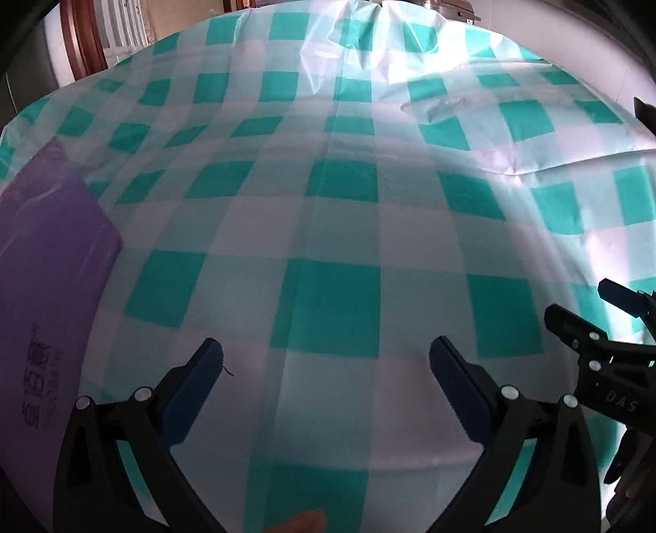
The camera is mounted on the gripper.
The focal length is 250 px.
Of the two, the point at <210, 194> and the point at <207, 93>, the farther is the point at <207, 93>.
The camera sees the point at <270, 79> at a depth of 29.7cm.
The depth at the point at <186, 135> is 27.7cm.
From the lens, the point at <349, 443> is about 9.7cm away.
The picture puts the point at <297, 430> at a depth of 10.1cm.
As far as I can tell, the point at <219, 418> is 10.2cm from the camera.
